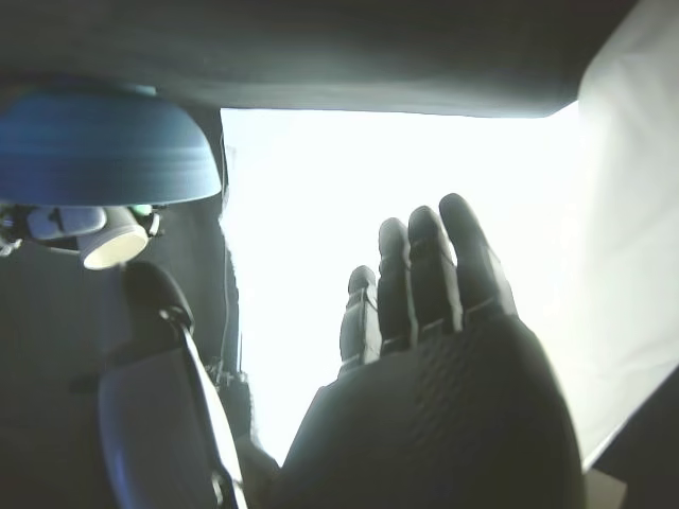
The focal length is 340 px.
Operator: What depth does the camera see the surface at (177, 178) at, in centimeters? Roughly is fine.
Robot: 21 cm.
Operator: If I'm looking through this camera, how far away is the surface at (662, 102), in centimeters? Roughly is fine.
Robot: 19 cm.
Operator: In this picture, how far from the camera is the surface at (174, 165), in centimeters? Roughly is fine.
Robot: 21 cm.
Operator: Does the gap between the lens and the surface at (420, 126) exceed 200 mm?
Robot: Yes.
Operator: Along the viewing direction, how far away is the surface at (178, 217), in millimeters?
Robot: 622 mm.
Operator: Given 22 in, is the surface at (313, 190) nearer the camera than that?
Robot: Yes.
